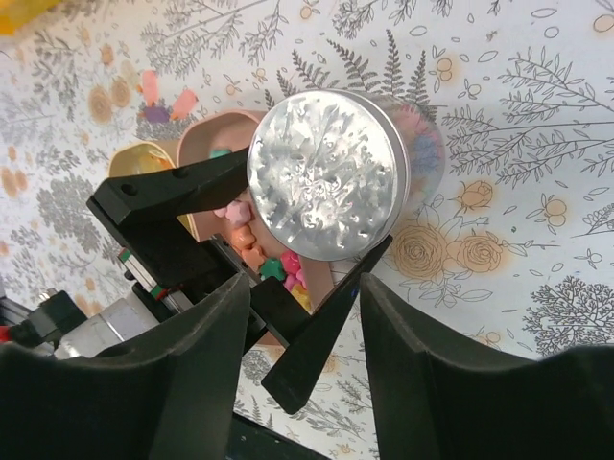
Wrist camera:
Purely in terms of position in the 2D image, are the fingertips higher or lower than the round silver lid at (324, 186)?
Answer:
lower
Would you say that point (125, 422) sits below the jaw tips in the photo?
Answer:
yes
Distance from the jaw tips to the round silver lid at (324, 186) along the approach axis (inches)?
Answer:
2.1
